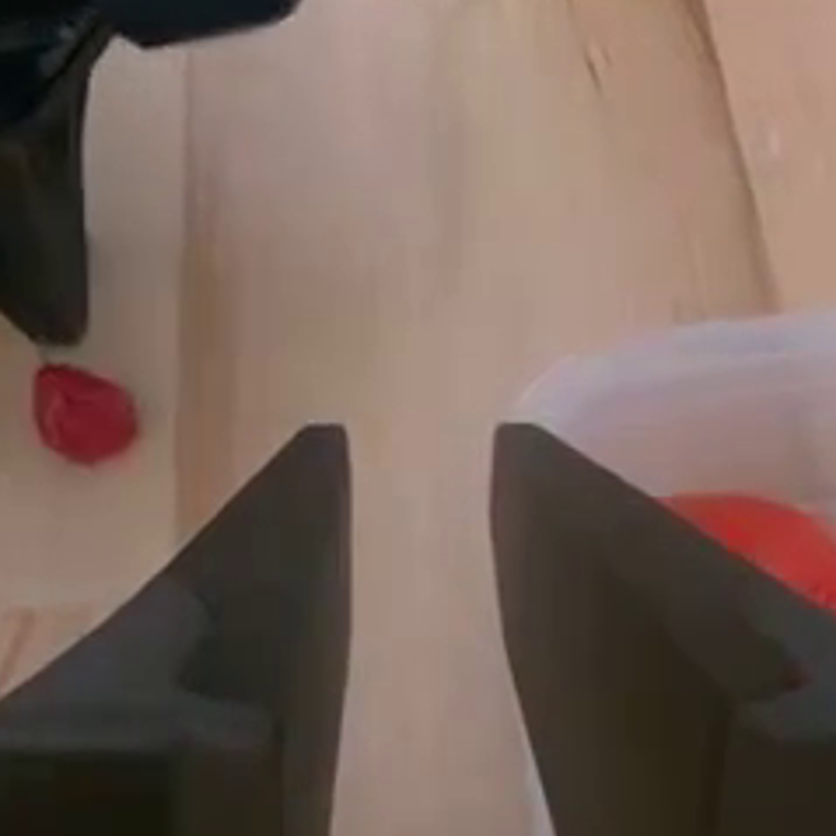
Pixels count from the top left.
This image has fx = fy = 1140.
The red cherry at (82, 404) sits 26 centimetres from the camera.
The red cherry at (82, 404) measures 2 centimetres across.
